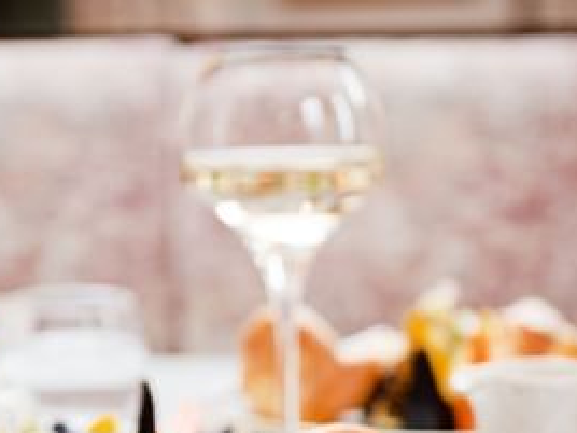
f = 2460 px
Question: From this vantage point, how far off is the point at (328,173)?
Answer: 135.0cm.

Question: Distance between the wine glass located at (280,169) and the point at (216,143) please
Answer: 4.3cm.

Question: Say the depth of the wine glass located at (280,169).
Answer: 134.8cm.

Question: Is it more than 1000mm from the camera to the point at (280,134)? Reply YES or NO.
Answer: YES.

